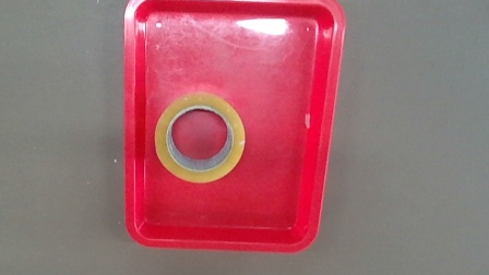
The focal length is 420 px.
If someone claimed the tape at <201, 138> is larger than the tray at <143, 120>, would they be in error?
yes
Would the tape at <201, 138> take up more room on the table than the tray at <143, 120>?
no
